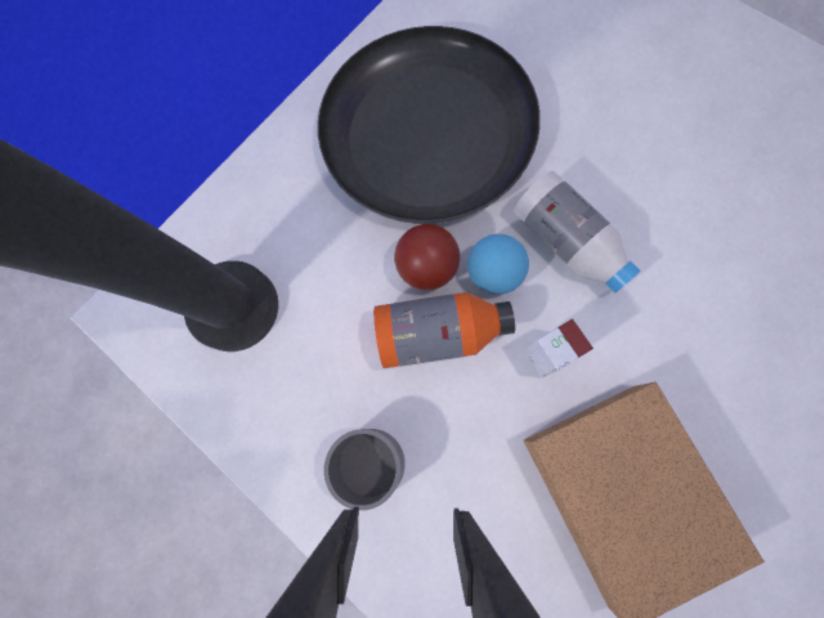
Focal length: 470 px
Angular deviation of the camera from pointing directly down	14 deg
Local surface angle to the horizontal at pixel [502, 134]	2 deg
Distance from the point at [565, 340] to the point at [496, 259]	3.6 in
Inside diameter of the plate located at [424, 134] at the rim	8.8 in
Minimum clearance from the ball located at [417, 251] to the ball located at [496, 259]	0.3 in
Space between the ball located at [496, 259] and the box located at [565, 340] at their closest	2.0 in
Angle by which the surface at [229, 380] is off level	0 deg
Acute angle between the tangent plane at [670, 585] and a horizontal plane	0 deg
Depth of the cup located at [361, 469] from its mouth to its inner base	1.7 in
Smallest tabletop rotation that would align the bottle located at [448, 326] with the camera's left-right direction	8 deg
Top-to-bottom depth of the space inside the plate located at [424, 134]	1.0 in
